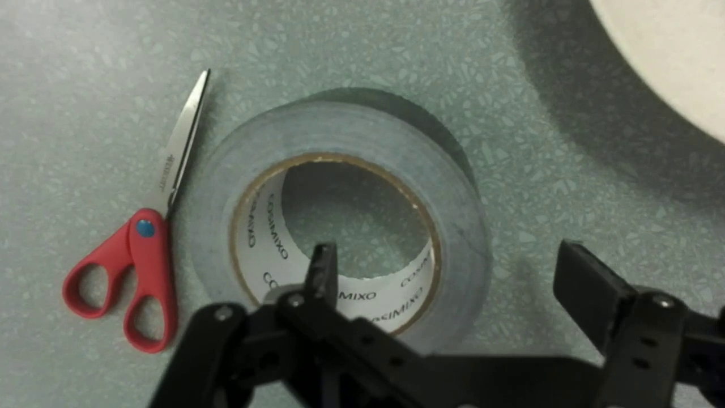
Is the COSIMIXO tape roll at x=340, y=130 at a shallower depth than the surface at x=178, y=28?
Yes.

